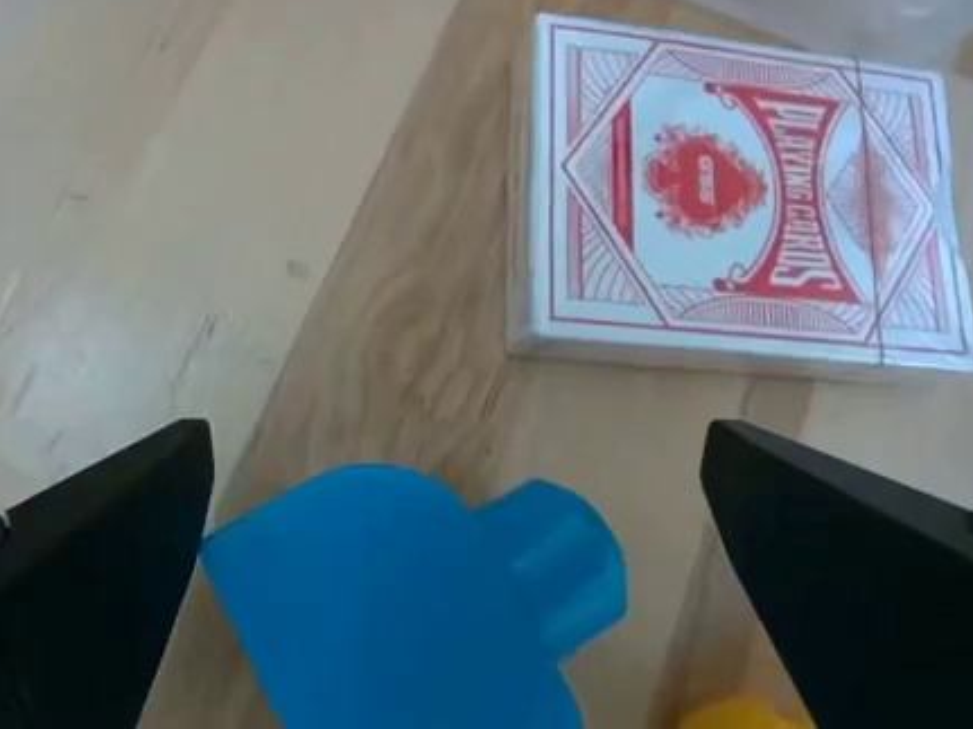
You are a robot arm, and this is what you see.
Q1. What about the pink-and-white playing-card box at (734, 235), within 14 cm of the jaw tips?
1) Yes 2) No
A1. 1

